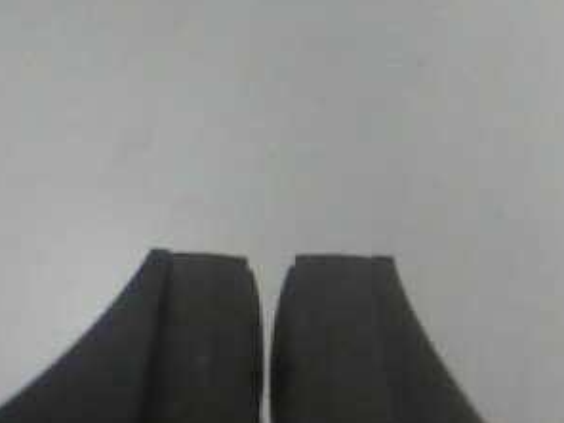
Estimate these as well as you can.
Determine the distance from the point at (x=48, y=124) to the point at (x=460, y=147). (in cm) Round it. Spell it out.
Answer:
seventy centimetres
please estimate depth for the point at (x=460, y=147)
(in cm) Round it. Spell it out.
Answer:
one hundred fifty-one centimetres
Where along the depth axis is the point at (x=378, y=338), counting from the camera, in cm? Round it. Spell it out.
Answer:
eleven centimetres
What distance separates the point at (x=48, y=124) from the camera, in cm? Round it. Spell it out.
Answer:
one hundred sixty-three centimetres
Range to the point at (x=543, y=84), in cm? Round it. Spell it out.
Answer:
one hundred sixty-one centimetres
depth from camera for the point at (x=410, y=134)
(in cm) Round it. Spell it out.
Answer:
one hundred fifty-four centimetres
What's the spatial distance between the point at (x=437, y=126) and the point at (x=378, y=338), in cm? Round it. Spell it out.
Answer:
one hundred forty-seven centimetres
